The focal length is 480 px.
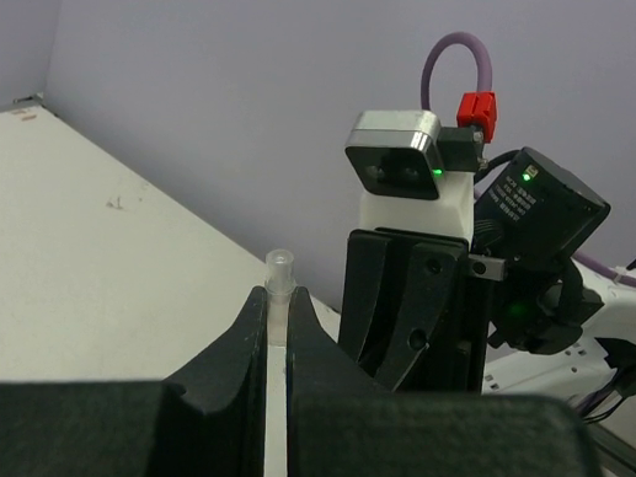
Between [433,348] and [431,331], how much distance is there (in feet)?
0.07

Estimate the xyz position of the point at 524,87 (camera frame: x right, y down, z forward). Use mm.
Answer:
(263, -192, 617)

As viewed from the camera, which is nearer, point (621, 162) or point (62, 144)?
point (621, 162)

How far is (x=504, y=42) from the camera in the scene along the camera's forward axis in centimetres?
60.4

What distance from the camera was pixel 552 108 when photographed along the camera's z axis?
616mm

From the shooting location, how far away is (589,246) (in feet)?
2.19

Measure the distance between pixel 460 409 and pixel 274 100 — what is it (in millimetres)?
731

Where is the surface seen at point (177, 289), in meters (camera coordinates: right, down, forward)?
(-0.191, 0.070, 0.647)

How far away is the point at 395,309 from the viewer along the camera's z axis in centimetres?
23.1

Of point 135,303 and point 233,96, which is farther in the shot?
point 233,96

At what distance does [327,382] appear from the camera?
0.08 metres

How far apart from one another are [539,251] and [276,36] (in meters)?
0.54

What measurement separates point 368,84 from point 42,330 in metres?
0.52

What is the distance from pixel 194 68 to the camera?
0.75 meters

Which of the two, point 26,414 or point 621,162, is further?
point 621,162

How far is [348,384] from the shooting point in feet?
0.26

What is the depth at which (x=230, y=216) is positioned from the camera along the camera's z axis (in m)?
0.83
